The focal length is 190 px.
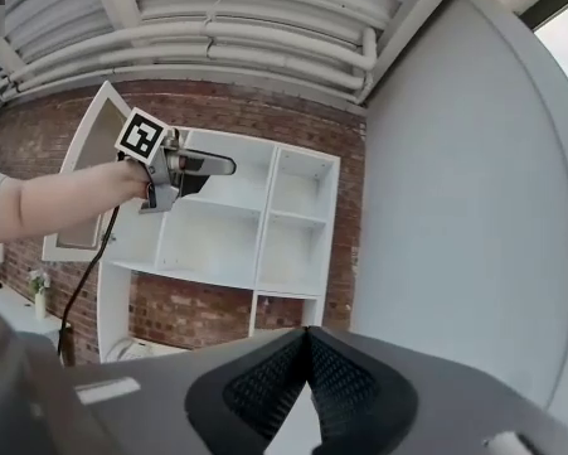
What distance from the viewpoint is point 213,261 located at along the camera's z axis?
95.6cm

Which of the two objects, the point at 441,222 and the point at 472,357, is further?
the point at 441,222

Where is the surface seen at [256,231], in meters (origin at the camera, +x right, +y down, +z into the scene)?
(-0.146, 0.019, 1.002)

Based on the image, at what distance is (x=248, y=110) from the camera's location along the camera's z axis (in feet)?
3.864

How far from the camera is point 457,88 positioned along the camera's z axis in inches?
18.11

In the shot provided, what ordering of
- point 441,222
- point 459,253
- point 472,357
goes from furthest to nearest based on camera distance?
point 441,222
point 459,253
point 472,357

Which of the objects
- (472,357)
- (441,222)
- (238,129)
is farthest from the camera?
(238,129)

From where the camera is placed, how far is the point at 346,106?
126.9cm

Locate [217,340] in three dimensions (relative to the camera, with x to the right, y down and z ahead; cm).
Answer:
(-39.0, 62.9, 96.4)

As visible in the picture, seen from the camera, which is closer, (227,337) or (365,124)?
(227,337)

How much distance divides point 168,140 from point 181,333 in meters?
1.066

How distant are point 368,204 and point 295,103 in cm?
87.3

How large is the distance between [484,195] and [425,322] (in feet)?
1.542

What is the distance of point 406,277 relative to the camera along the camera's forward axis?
67.0 centimetres

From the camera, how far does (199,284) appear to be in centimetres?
99.9

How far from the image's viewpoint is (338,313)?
41.70 inches

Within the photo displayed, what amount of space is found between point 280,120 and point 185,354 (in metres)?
1.361

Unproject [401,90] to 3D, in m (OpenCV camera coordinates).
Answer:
(0.655, -0.819, 0.849)

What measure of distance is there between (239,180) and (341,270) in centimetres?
78.6

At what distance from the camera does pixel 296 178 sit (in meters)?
1.076

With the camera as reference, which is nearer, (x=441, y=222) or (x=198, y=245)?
(x=441, y=222)

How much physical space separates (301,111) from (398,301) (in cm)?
130.8

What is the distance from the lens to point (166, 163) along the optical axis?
27.8cm
